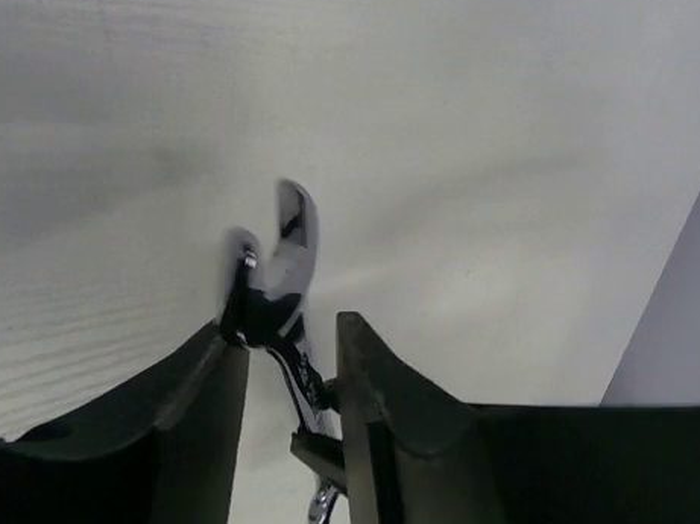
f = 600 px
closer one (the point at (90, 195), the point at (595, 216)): the point at (90, 195)
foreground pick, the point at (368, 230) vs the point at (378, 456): the point at (378, 456)
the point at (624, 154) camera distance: 406 mm
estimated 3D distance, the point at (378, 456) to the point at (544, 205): 315 mm
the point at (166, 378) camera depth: 95 mm
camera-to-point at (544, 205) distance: 353 mm
